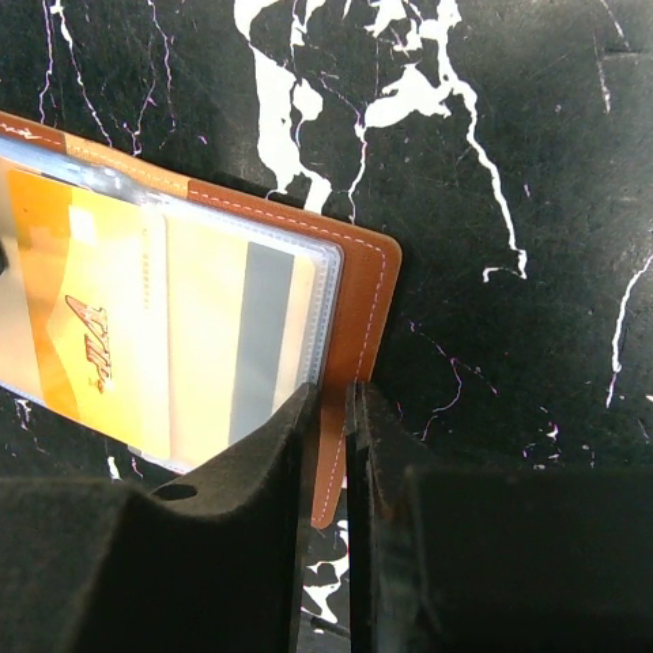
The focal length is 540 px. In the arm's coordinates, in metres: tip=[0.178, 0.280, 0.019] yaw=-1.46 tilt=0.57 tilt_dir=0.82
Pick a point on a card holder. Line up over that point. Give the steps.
Card holder: pixel (274, 289)
Going straight down, the gripper lands at: (335, 387)
Offset right in the picture ≈ -0.016 m
Offset up in the picture ≈ 0.028 m
Picture right, in the arm's axes = (cos(yaw), sin(yaw)) = (cos(-1.46), sin(-1.46)) = (0.111, -0.994)
Picture up, in the arm's axes = (-sin(yaw), cos(yaw)) = (0.994, 0.111)
Move = offset right · picture right + offset up · picture up = -0.016 · (0.111, -0.994) + 0.028 · (0.994, 0.111) = (0.026, 0.019) m
Target = tip + move = (0.178, 0.280) + (0.026, 0.019) = (0.204, 0.299) m
Distance to move = √(0.026² + 0.019²) = 0.032 m
Lined up already (within 0.02 m)? 0.032 ≥ 0.02, so no
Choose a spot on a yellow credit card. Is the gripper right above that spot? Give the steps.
Yellow credit card: pixel (93, 250)
Going straight down, the gripper lands at: (335, 387)
Offset right in the picture ≈ -0.074 m
Offset up in the picture ≈ 0.032 m
Picture right, in the arm's axes = (cos(yaw), sin(yaw)) = (cos(-1.46), sin(-1.46)) = (0.111, -0.994)
Picture up, in the arm's axes = (-sin(yaw), cos(yaw)) = (0.994, 0.111)
Move = offset right · picture right + offset up · picture up = -0.074 · (0.111, -0.994) + 0.032 · (0.994, 0.111) = (0.024, 0.077) m
Target = tip + move = (0.178, 0.280) + (0.024, 0.077) = (0.202, 0.357) m
Distance to move = √(0.024² + 0.077²) = 0.081 m
Lined up (within 0.02 m)? 0.081 ≥ 0.02, so no
